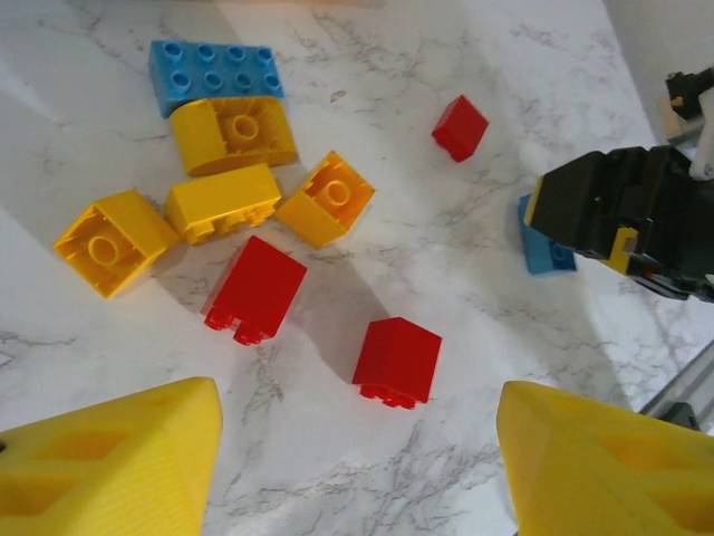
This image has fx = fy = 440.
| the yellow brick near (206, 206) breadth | 28 mm |
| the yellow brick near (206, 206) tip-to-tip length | 53 mm |
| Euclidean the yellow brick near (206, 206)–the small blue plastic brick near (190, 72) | 75 mm |
